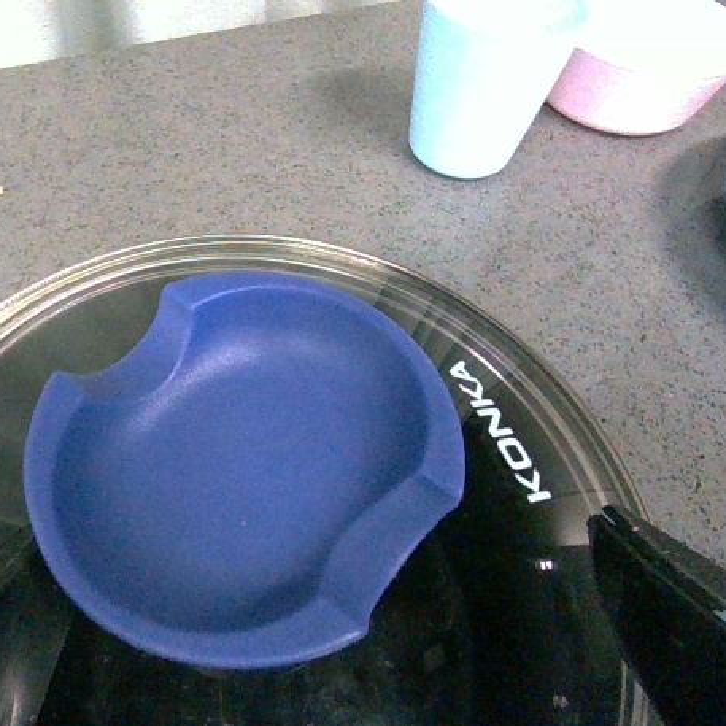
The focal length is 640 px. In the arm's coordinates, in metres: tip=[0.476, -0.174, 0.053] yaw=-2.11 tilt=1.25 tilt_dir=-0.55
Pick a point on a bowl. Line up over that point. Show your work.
Bowl: pixel (232, 485)
Where the gripper would land: (327, 524)
Offset right in the picture ~ -0.015 m
Offset up in the picture ~ -0.001 m
Picture right, in the arm's axes = (cos(yaw), sin(yaw)) = (cos(-2.11), sin(-2.11)) = (-0.513, -0.858)
Picture up, in the arm's axes = (-sin(yaw), cos(yaw)) = (0.858, -0.513)
Move = offset right * picture right + offset up * picture up = -0.015 * (-0.513, -0.858) + (-0.001) * (0.858, -0.513) = (0.007, 0.013) m
New position = tip + move = (0.476, -0.174) + (0.007, 0.013) = (0.483, -0.161) m
Distance to move = sqrt(0.007**2 + 0.013**2) = 0.015 m
Lined up to begin with (within 0.02 m)? 0.015 < 0.02, so yes
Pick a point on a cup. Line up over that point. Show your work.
Cup: pixel (493, 56)
Where the gripper would land: (327, 524)
Offset right in the picture ~ 0.089 m
Offset up in the picture ~ 0.243 m
Picture right, in the arm's axes = (cos(yaw), sin(yaw)) = (cos(-2.11), sin(-2.11)) = (-0.513, -0.858)
Picture up, in the arm's axes = (-sin(yaw), cos(yaw)) = (0.858, -0.513)
Move = offset right * picture right + offset up * picture up = 0.089 * (-0.513, -0.858) + 0.243 * (0.858, -0.513) = (0.163, -0.201) m
New position = tip + move = (0.476, -0.174) + (0.163, -0.201) = (0.639, -0.375) m
Distance to move = sqrt(0.163**2 + (-0.201)**2) = 0.259 m
Lined up to begin with (within 0.02 m)? 0.259 >= 0.02, so no
